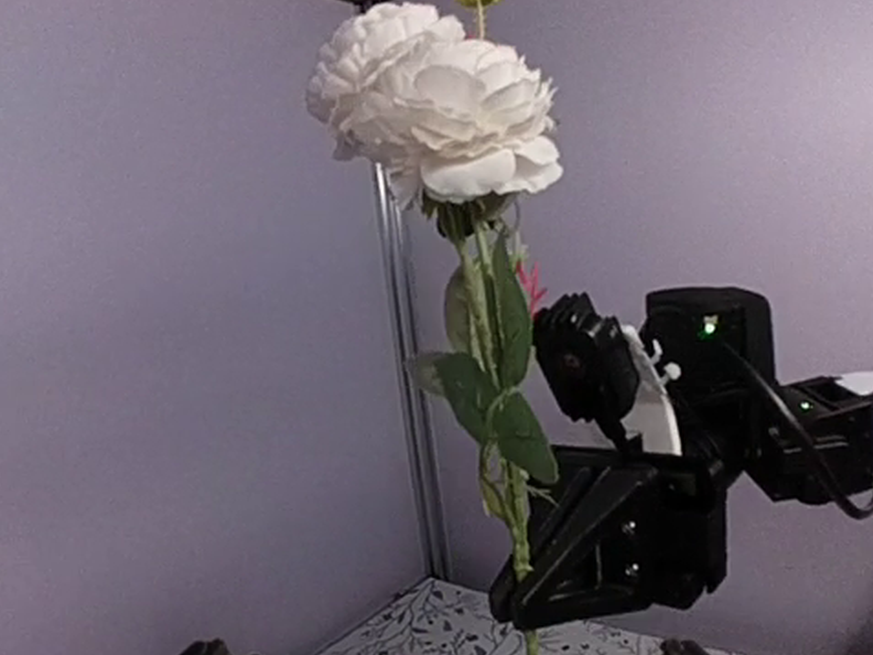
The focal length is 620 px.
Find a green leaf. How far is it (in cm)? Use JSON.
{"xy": [517, 430], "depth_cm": 22.5}
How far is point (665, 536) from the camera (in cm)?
25.8
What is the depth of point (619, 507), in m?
0.25
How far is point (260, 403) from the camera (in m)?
0.77
